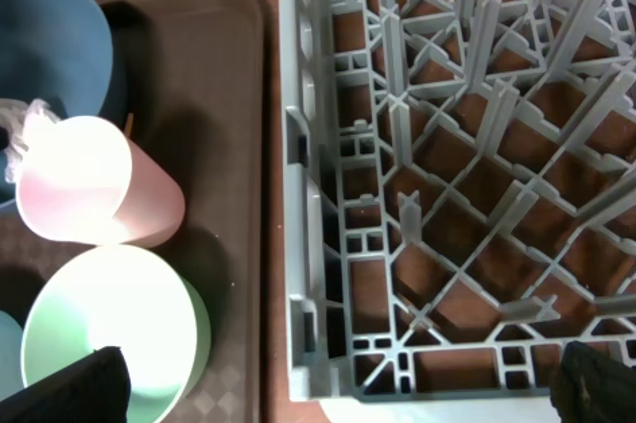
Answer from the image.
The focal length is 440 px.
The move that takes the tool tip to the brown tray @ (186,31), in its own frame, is 128 mm left, 66 mm up and 330 mm forward.
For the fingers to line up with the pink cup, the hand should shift 158 mm left.
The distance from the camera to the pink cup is 288 mm.
